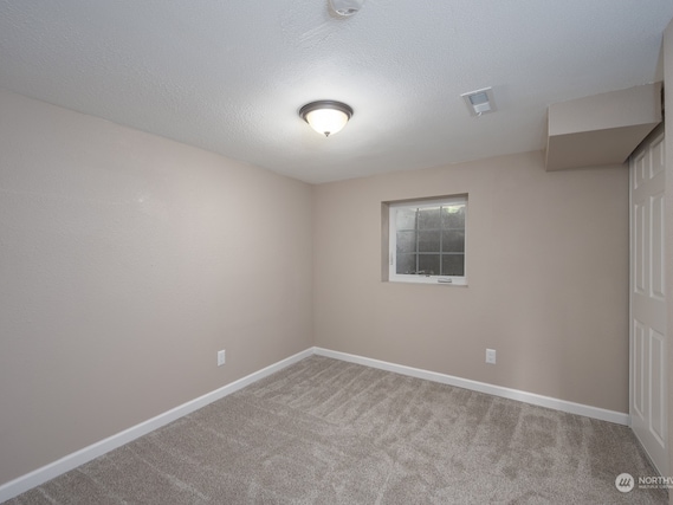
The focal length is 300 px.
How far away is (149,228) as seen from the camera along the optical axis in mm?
2249

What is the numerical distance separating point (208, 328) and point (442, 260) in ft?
7.99

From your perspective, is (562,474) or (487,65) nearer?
(487,65)

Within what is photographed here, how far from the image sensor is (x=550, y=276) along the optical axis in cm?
261

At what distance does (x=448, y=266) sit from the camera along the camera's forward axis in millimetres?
3247

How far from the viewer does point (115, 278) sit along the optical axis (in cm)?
206

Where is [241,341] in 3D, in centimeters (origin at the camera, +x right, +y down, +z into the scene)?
(-94, 88, 297)

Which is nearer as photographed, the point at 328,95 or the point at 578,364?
the point at 328,95

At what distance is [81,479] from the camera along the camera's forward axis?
1744 millimetres

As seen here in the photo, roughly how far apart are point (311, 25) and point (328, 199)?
8.63 ft

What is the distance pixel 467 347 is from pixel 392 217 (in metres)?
1.60

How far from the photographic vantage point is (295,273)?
144 inches

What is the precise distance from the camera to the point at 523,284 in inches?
107

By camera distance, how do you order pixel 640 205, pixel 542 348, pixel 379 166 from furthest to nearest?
pixel 379 166 > pixel 542 348 > pixel 640 205

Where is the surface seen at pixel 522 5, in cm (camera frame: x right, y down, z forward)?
(68, -91, 113)

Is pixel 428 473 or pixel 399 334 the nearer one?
pixel 428 473

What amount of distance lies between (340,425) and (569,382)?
192 centimetres

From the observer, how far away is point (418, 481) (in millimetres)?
1749

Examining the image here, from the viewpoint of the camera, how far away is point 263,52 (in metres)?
1.37

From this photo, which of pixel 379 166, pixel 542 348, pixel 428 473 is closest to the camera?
pixel 428 473

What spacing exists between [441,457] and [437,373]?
1211 millimetres

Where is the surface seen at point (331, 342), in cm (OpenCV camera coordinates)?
(-7, 113, 381)

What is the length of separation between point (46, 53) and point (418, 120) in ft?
6.61
